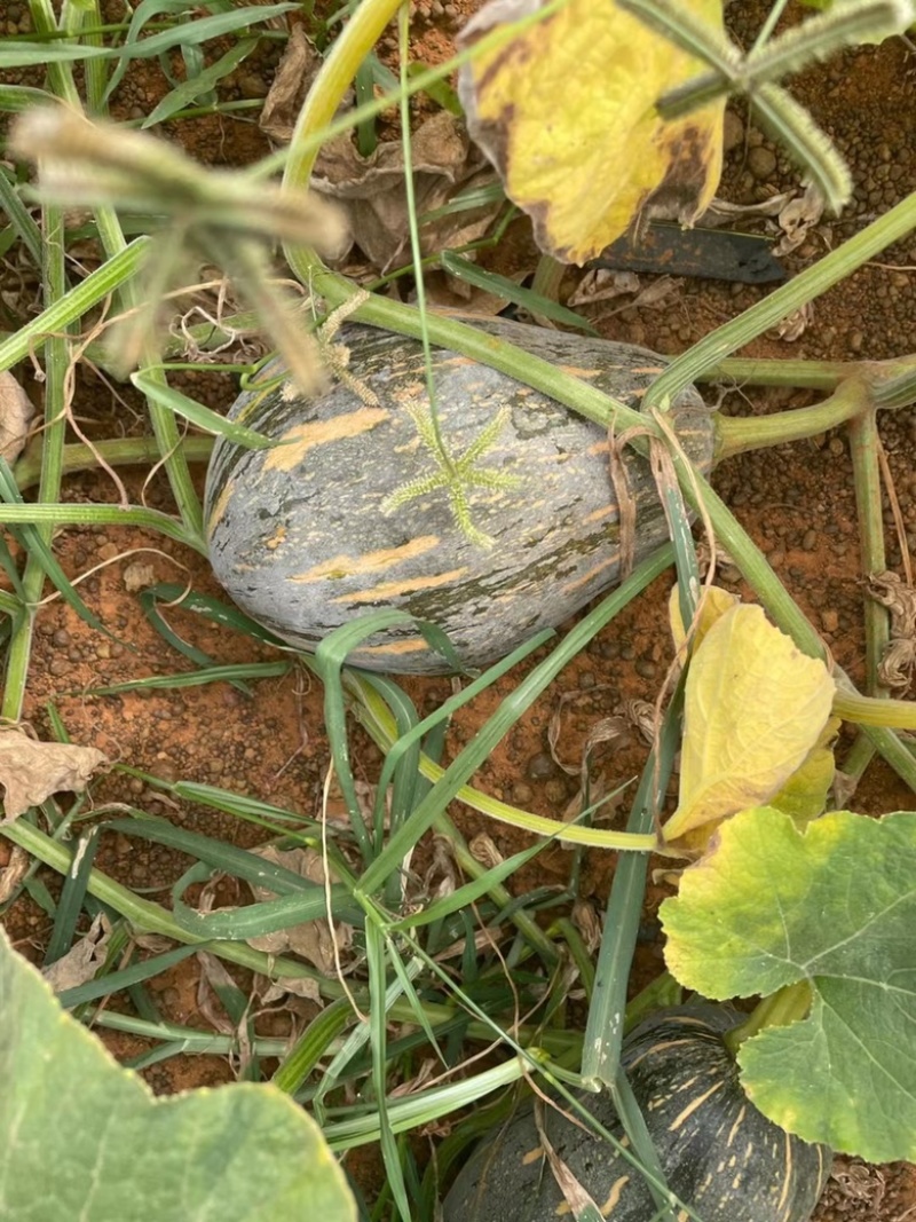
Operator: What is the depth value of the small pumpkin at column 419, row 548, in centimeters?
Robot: It's about 79.6 cm away.
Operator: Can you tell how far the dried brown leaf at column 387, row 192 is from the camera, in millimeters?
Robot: Approximately 900 mm.
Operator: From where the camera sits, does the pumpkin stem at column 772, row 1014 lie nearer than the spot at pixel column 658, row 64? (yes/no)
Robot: No
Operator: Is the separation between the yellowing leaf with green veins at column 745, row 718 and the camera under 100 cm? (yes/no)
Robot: Yes
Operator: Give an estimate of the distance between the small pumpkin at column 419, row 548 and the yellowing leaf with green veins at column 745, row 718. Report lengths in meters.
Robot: Looks like 0.171 m.
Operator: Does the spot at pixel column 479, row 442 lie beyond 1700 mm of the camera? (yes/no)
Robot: No
